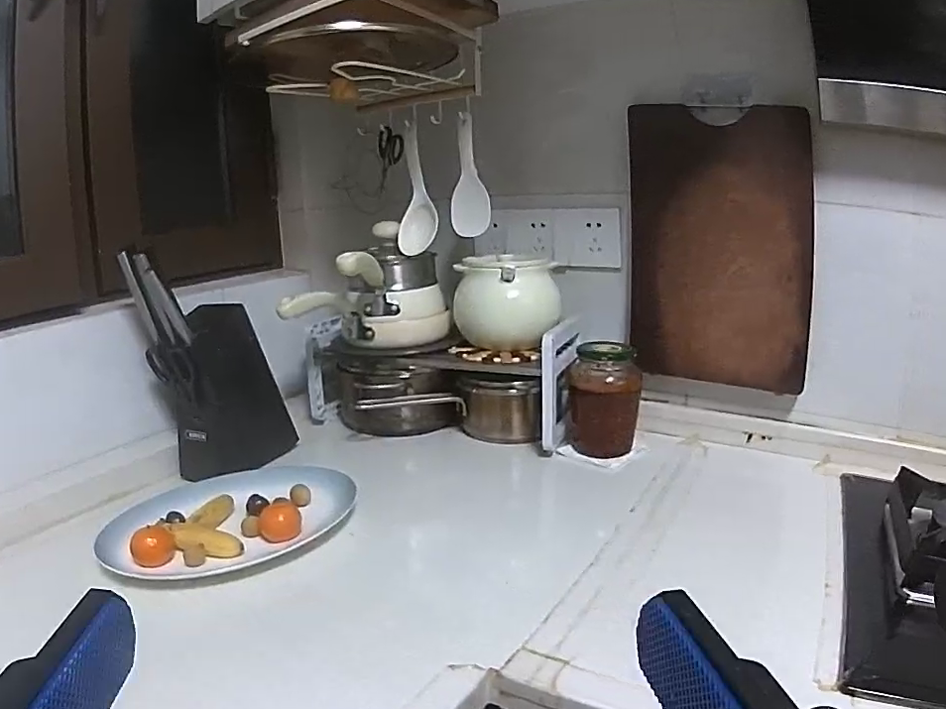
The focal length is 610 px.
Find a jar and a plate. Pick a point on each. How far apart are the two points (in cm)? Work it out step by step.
Jar: at (604, 380), depth ≈ 75.5 cm
Plate: at (334, 492), depth ≈ 72.9 cm
Offset in the image plane ≈ 37.1 cm
Depth offset = 75.5 - 72.9 = 2.6 cm
Straight-line distance = √(offset in the image plane² + depth offset²) = √(37.1² + 2.6²) = 37.2 cm
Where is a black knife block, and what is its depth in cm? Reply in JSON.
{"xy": [235, 424], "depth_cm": 80.0}
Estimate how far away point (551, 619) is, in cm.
48.2
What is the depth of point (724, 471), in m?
0.719
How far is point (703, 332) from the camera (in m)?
0.762
